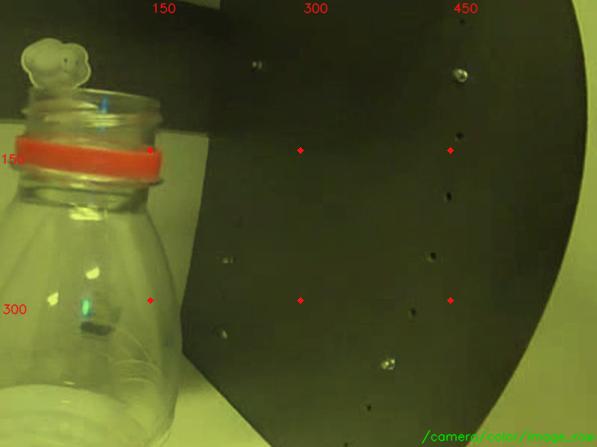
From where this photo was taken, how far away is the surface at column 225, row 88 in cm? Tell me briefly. 34.6 cm or so.
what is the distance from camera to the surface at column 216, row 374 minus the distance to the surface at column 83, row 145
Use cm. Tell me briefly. Just about 26.3 cm.
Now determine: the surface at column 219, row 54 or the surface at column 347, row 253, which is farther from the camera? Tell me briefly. I'd go with the surface at column 219, row 54.
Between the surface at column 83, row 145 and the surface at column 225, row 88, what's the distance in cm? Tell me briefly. About 27.8 cm.
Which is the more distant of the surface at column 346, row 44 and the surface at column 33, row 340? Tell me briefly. That would be the surface at column 346, row 44.
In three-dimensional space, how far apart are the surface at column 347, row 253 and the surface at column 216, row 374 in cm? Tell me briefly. Just about 16.3 cm.
